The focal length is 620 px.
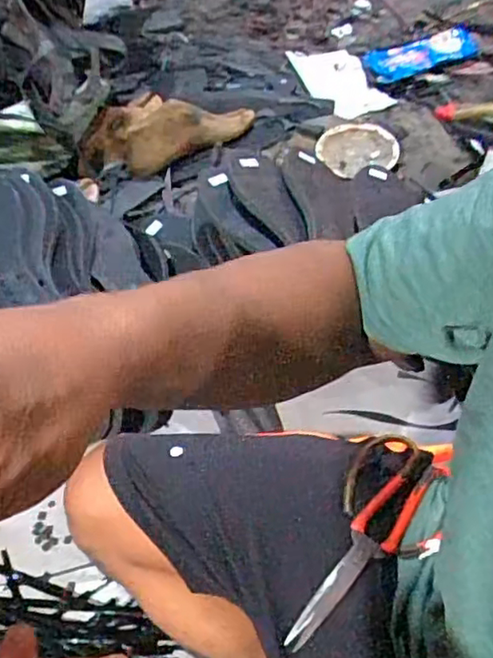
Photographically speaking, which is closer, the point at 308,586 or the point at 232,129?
the point at 308,586

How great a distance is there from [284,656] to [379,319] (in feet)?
1.056

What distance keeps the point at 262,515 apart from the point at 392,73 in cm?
95.1

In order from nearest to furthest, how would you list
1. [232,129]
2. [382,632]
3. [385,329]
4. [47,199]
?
1. [385,329]
2. [382,632]
3. [47,199]
4. [232,129]

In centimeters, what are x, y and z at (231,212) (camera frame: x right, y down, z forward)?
(-1.8, -13.9, 76.6)

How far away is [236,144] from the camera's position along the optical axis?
1.084 meters

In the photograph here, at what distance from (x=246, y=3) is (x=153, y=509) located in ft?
3.798

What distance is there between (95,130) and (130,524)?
0.711 metres

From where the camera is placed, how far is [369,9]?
1.322 m

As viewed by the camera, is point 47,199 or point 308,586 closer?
point 308,586

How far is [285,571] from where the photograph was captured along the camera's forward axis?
53.8cm

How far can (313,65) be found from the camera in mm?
1239

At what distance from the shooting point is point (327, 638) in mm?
510

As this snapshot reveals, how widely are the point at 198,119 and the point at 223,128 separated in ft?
0.157

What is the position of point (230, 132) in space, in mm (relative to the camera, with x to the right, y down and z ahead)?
(-28, -334, 1097)

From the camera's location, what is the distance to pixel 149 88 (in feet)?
3.810

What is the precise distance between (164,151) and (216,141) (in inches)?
3.75

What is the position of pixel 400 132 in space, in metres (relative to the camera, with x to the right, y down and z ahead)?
(0.259, -0.328, 1.081)

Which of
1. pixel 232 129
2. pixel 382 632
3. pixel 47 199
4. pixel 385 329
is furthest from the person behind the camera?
pixel 232 129

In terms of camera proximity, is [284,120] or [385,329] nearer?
[385,329]

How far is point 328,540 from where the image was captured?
0.540 metres

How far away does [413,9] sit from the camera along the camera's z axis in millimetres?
1302

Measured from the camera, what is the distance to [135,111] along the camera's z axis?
3.614 ft
